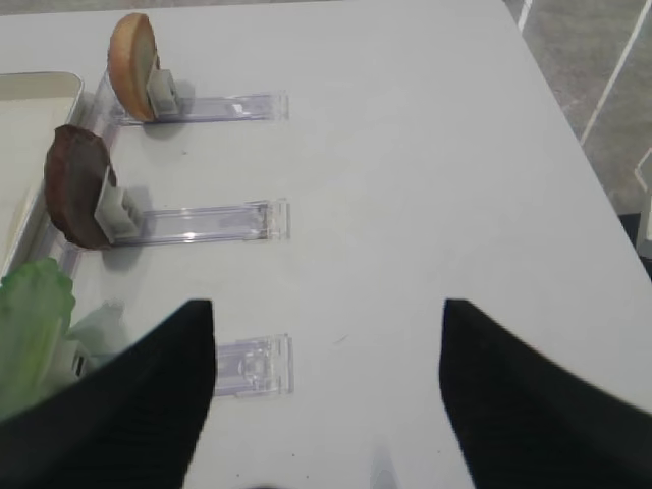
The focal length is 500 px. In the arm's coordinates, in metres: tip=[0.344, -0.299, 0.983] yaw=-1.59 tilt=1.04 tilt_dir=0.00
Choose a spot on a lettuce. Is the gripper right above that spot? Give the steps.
Lettuce: at (36, 322)
Going straight down, the gripper lands: below the picture
Error right in the picture ≈ -0.171 m
Error up in the picture ≈ 0.078 m
Picture right, in the arm's axes = (cos(yaw), sin(yaw)) = (cos(-1.59), sin(-1.59)) = (-0.019, -1.000)
Picture up, in the arm's axes = (-sin(yaw), cos(yaw)) = (1.000, -0.019)
Move = error right · picture right + error up · picture up = -0.171 · (-0.019, -1.000) + 0.078 · (1.000, -0.019) = (0.081, 0.170) m
New position = tip + move = (0.344, -0.299) + (0.081, 0.170) = (0.425, -0.129) m
Distance to move = √(0.081² + 0.170²) = 0.188 m
Lined up (within 0.02 m)? 0.188 ≥ 0.02, so no
